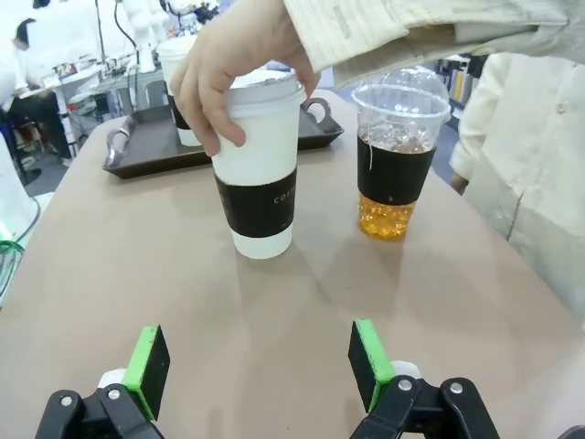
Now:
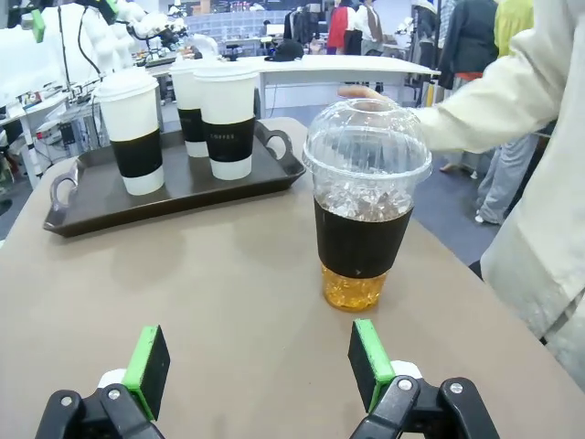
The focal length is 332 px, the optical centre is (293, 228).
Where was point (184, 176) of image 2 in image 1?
hidden
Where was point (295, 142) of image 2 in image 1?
[334, 107]
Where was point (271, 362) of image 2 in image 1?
[315, 273]
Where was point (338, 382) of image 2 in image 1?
[372, 290]
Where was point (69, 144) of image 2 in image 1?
[103, 114]
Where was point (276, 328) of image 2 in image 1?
[319, 248]
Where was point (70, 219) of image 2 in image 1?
[128, 162]
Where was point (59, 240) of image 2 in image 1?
[116, 181]
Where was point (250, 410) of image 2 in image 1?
[297, 308]
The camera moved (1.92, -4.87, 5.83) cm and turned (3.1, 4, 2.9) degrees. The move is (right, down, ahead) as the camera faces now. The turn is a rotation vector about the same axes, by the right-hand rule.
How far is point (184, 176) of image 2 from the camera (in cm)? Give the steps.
In image 1: hidden, so can't triangulate
Estimated depth ≈ 51.2 cm
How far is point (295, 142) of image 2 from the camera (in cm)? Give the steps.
In image 1: (334, 107)
Lens distortion: small
Corrected for the turn = (334, 107) rotated by (-3.1, -4, -2.9) degrees = (305, 126)
Shift in y = 126 − 142 = -16 px
Pixels from centre = 126 − 228 = -102 px
Depth = (focal length × move down − pixels from centre × move ahead) / shift = (332 × (-4.87) − (-102) × 5.83) / (-16) = (-1616.84 − (-594.66)) / (-16) = -1022.18 / (-16) = 63.9 cm
